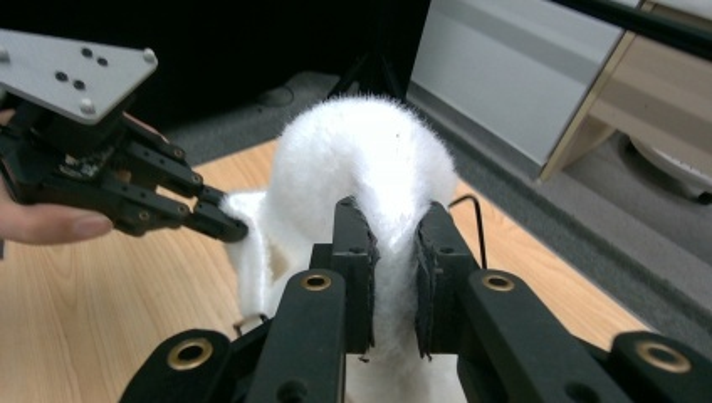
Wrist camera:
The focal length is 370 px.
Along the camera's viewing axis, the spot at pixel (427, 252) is 8.3 cm out.
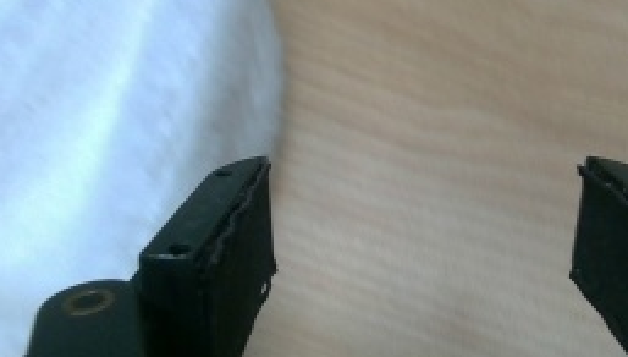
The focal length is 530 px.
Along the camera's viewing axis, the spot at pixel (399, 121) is 18.0 cm out.
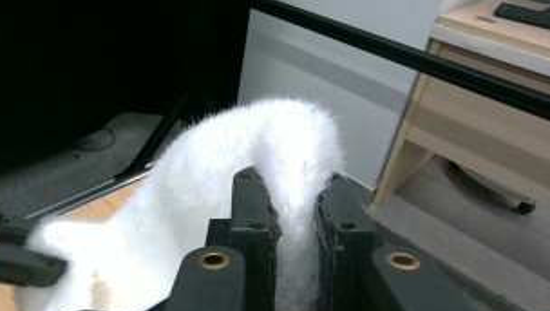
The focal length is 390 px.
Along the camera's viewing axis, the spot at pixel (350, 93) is 145.2 cm out.
